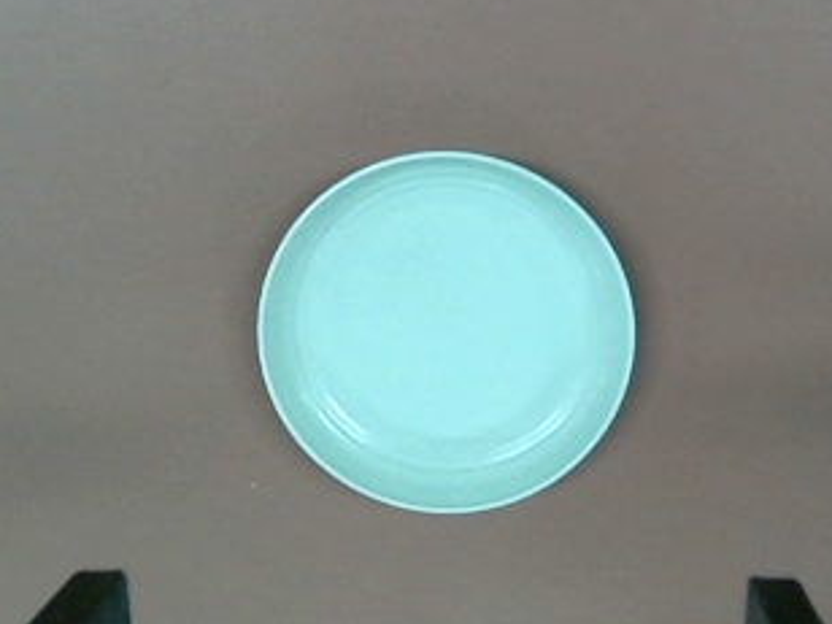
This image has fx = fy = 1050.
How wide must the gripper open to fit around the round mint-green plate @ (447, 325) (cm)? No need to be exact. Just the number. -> 20
